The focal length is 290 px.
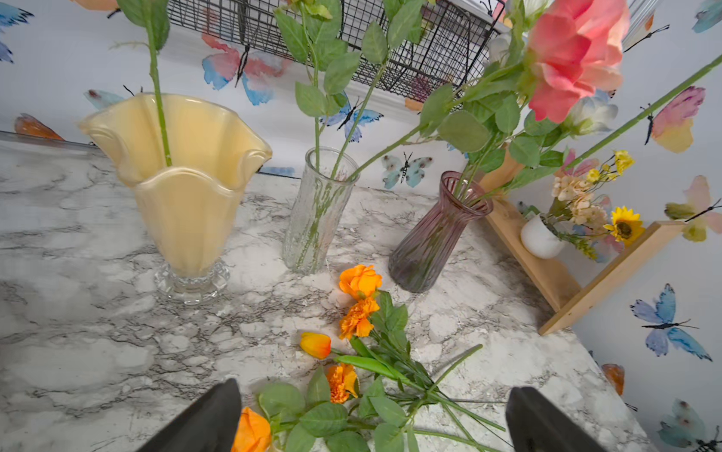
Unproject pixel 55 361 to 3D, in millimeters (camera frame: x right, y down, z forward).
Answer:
(-322, 134, 315)

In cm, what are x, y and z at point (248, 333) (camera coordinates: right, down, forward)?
(-15.4, 14.0, 40.2)

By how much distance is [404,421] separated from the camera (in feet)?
1.146

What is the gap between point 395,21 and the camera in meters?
0.367

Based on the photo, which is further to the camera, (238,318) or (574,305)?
(574,305)

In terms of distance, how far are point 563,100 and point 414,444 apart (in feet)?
1.271

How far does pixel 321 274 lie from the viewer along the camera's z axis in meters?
0.510

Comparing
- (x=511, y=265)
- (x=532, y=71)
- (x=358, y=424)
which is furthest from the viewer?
(x=511, y=265)

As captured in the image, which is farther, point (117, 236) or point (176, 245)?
point (117, 236)

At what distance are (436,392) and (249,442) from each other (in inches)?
10.59

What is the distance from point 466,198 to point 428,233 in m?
0.079

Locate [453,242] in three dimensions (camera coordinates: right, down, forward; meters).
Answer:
(0.157, 0.026, 0.480)

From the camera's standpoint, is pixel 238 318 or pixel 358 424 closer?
pixel 358 424

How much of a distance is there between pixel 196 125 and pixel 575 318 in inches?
30.56

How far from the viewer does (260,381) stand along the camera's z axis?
1.211ft

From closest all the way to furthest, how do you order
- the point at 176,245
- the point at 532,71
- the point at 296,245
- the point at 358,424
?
the point at 532,71 → the point at 176,245 → the point at 358,424 → the point at 296,245

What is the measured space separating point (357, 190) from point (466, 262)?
309mm

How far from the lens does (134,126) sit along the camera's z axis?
283 millimetres

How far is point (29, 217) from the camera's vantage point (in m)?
0.403

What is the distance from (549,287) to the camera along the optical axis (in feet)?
1.992

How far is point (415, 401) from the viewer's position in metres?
0.403

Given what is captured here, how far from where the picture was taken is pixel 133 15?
0.894ft

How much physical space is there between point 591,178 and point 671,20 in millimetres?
384
